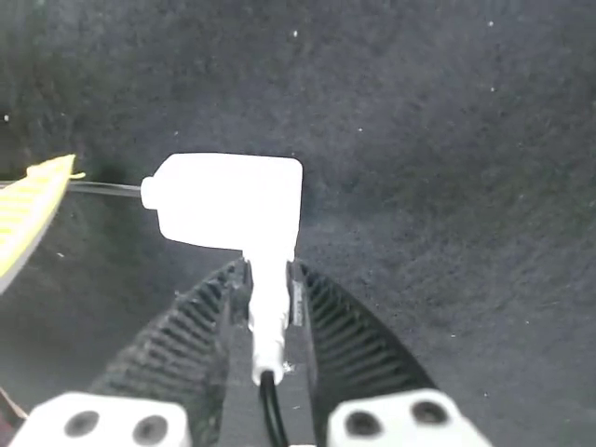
What distance is the white plug at (271, 298) from the camera at? In m, please. -> about 0.123 m
From where this photo was taken, how far away is the point at (108, 151)? In m, please. -> about 0.152 m
The point at (463, 128) closer than the point at (451, 266)? -> yes
